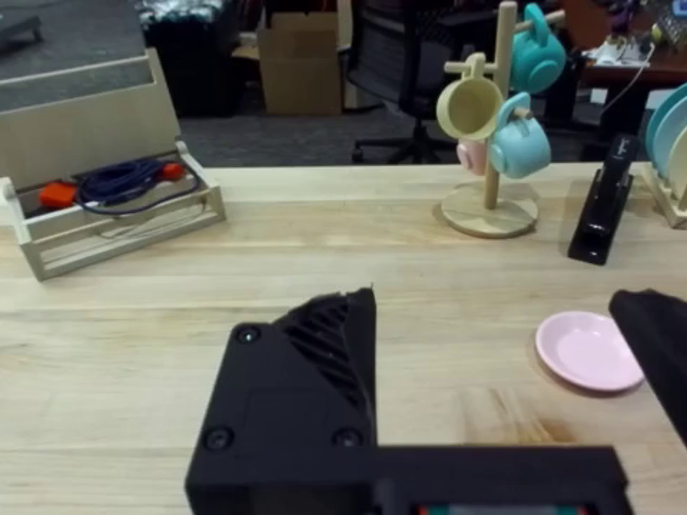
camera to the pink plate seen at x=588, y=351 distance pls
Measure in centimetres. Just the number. 38.0
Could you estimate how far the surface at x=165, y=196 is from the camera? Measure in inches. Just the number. 21.7
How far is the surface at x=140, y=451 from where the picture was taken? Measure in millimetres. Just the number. 343
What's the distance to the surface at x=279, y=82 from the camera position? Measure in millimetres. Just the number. 3077
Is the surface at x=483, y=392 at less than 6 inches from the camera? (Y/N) N
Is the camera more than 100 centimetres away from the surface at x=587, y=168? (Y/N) N
